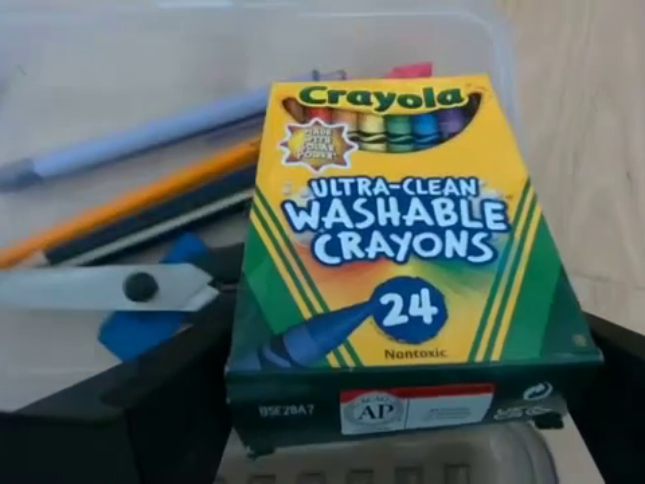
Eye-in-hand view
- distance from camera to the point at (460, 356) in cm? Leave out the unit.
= 7.3
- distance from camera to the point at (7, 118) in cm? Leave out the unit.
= 18.1
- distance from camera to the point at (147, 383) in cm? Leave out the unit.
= 6.7
